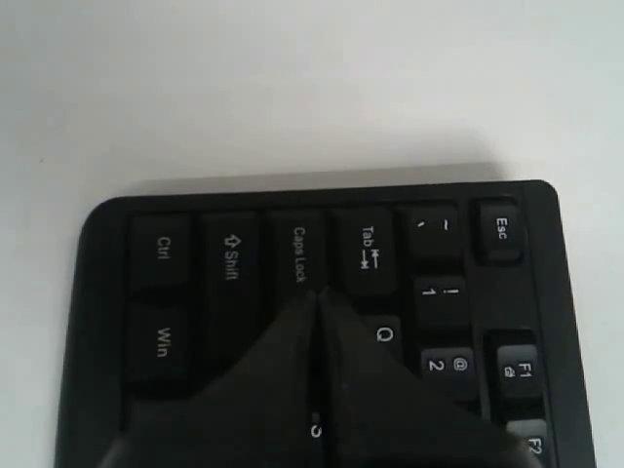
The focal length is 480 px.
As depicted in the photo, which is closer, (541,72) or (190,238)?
(190,238)

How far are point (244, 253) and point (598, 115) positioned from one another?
0.418 ft

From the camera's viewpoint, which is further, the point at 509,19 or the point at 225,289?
the point at 509,19

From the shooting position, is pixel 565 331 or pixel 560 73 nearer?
pixel 565 331

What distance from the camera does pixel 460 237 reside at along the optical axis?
5.32 inches

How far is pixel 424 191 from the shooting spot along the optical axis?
14.0 centimetres

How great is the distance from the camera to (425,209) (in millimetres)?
136

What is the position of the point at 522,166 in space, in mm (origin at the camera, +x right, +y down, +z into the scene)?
(70, -16, 159)

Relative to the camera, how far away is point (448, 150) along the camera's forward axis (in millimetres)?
159

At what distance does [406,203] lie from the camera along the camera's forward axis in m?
0.138

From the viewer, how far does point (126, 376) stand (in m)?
0.127

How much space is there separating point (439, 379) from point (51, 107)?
0.467 feet

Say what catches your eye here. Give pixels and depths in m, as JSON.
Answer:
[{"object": "keyboard", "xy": [234, 254], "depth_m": 0.131}]

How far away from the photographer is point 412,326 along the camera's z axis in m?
0.130

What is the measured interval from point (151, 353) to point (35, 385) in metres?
0.041

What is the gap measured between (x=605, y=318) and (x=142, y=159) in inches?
6.07

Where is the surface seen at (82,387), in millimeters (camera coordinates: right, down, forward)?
(-60, 46, 128)

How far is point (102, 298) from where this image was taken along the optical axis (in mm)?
132
